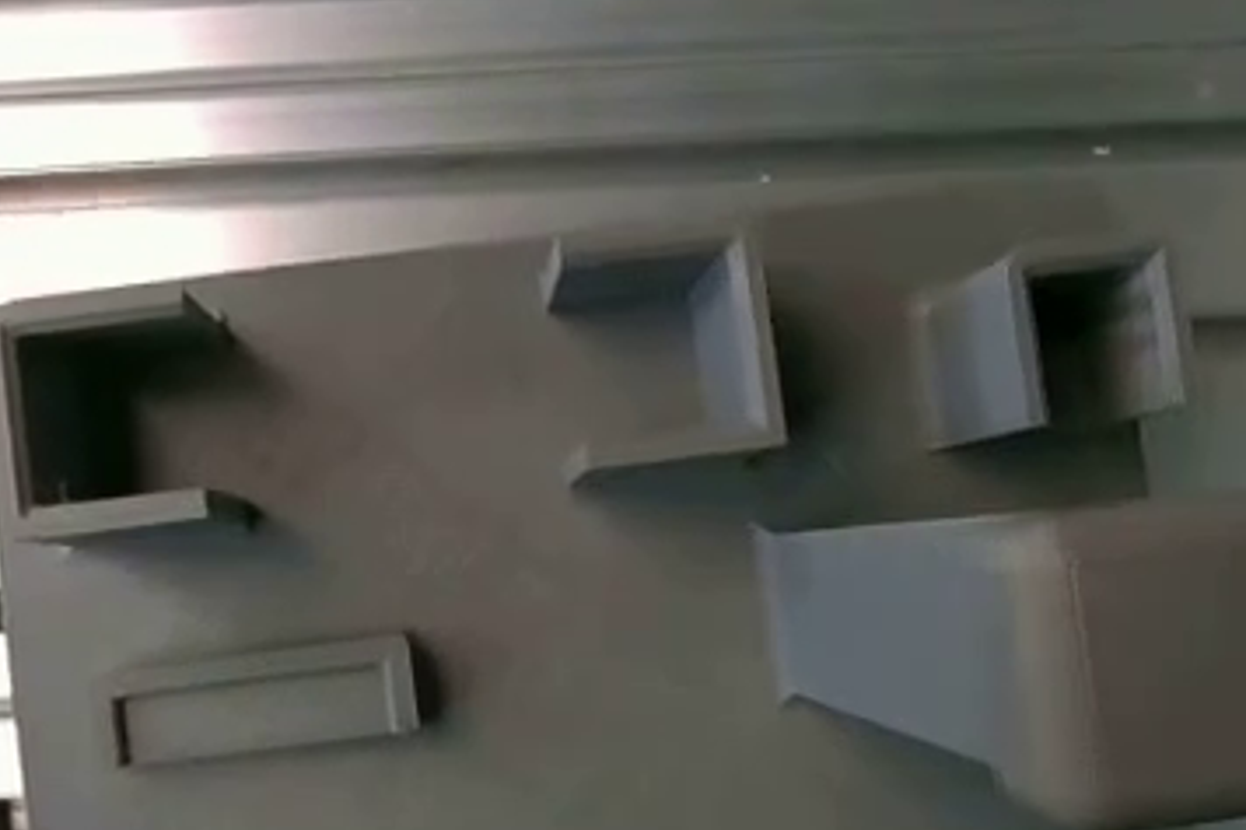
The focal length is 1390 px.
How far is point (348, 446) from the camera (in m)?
0.26
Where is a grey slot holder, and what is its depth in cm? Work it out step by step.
Location: (1069, 334)
Opposite edges: (922, 355), (1182, 321)
Size in pixels = √((1182 - 922)² + (355 - 321)²) = 262 px
Real size ≈ 4.5 cm
Depth = focal length × real size / size in pixels = 1390 × 4.5 / 262 = 23.9 cm
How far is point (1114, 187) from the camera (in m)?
0.27
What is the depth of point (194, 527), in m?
0.23
